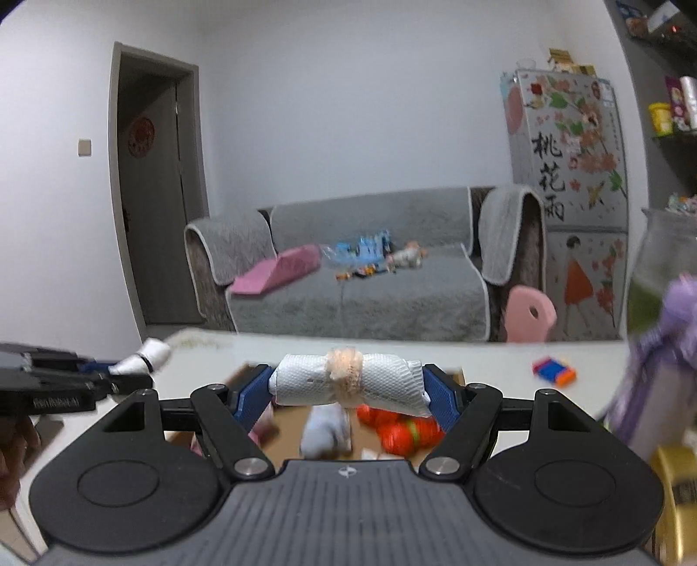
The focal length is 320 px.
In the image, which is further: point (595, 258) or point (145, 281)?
point (145, 281)

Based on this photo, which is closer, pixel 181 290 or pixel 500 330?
pixel 500 330

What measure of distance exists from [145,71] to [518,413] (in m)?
2.534

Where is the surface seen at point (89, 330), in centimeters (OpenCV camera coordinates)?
(-128.0, 16.7, 123.4)

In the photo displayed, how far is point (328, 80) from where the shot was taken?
164.3 cm

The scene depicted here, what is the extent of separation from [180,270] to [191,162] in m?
0.800

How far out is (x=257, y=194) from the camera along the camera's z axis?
6.539 feet

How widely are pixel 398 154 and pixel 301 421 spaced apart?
163.4 cm

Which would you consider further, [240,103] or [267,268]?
[240,103]

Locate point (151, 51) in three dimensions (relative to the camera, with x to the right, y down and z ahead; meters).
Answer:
(-1.250, -1.571, 1.327)

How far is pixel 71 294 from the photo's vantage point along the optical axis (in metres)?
1.132

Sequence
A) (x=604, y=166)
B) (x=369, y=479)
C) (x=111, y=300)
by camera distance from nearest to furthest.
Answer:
(x=369, y=479) < (x=604, y=166) < (x=111, y=300)

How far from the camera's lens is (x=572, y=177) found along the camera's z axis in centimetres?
103.3

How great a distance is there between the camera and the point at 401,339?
1.240m

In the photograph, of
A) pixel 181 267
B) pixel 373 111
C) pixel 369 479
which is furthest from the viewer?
pixel 181 267

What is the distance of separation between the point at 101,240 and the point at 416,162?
68.36 inches

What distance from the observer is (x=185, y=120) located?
1.862 meters

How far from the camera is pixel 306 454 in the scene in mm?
312

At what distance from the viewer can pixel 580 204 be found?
105.3 centimetres

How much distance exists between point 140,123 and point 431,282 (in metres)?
2.415

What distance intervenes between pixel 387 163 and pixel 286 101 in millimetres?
770

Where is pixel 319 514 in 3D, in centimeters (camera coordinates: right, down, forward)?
(-0.4, 3.5, 4.4)

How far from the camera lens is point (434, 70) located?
146.5 cm
